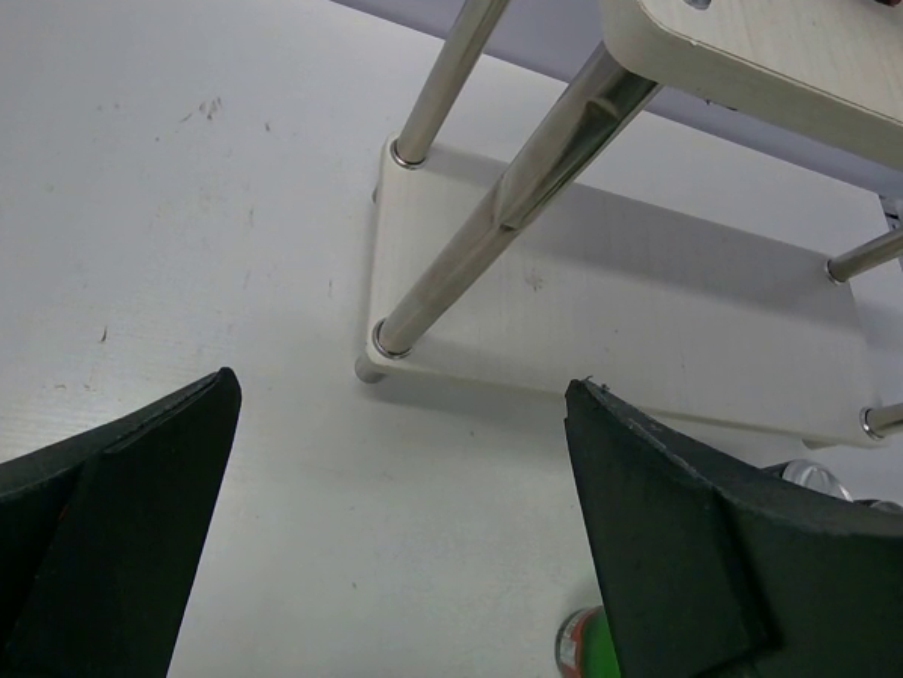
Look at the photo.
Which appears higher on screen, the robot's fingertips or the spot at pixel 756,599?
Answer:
the robot's fingertips
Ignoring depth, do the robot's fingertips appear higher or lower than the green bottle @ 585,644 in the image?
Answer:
higher
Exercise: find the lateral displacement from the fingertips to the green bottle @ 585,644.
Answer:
0.117 m right
